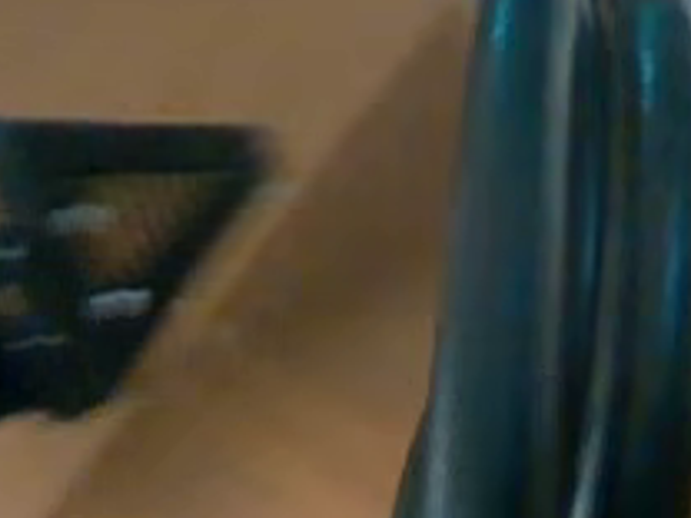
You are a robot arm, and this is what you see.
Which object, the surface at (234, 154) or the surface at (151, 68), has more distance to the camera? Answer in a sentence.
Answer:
The surface at (151, 68) is the more distant one.
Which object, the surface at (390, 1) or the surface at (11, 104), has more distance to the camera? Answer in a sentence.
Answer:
The surface at (390, 1) is the more distant one.
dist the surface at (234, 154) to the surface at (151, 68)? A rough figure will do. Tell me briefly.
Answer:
Just about 0.73 meters.
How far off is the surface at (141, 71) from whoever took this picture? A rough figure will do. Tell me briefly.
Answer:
0.99 meters.
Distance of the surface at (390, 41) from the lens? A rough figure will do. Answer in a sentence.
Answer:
The depth is 1.10 meters.
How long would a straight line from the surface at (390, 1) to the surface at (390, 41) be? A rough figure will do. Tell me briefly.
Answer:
Roughly 0.04 meters in a straight line.
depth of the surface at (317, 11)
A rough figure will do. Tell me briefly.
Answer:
1.06 meters from the camera.
